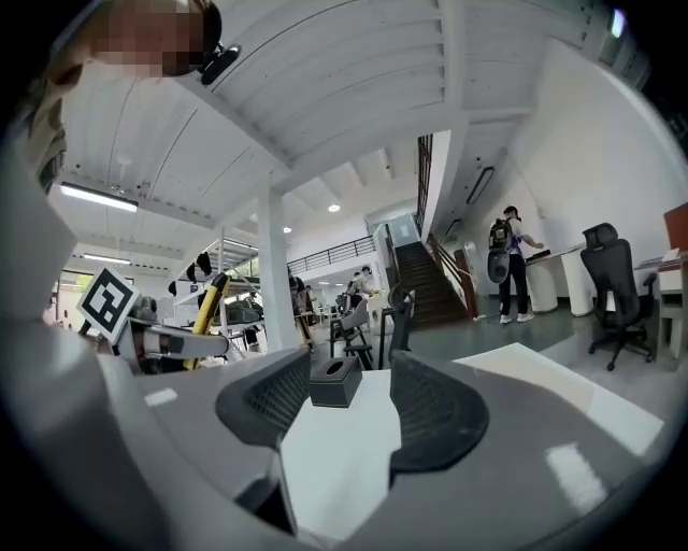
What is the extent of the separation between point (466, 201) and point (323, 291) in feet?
13.621

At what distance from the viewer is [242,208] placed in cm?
203.8

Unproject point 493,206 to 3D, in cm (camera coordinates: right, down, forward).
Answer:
(285.7, -129.5, 242.7)

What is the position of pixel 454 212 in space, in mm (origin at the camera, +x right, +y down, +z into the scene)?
(2602, -1468, 3480)

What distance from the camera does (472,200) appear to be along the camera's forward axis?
8.814 ft

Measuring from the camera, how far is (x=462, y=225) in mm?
3879

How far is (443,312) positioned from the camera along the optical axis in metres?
2.895

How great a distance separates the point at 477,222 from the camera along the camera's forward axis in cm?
319.1

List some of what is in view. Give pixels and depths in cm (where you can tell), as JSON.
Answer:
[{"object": "knife", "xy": [210, 305], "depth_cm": 18.1}, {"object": "white tabletop", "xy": [344, 453]}]

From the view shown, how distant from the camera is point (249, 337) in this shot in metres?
3.590

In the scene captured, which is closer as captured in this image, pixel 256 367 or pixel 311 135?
pixel 256 367

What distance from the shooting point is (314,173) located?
69.36 inches

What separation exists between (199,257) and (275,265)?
2.792ft

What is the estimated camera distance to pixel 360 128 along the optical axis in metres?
1.428

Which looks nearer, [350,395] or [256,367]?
[256,367]

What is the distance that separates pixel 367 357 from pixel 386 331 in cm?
33.5

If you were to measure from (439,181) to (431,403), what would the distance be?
307.5 cm

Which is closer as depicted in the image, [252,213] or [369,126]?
[369,126]
